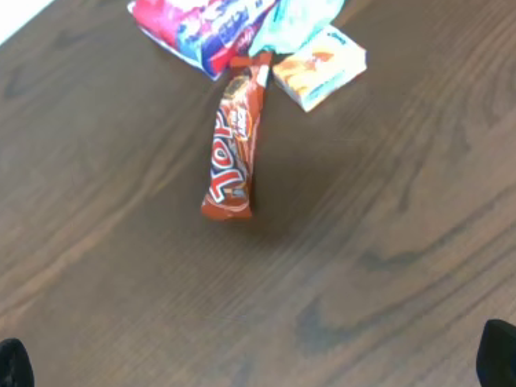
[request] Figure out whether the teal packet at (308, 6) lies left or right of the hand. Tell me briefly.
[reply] To grasp the teal packet at (308, 6), the jaws have to slide right.
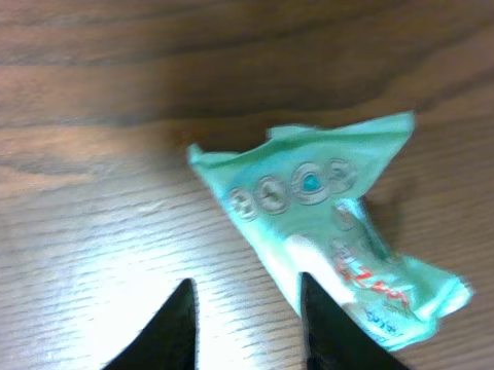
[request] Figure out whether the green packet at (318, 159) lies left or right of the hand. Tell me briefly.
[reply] To grasp the green packet at (318, 159), the jaws have to slide right.
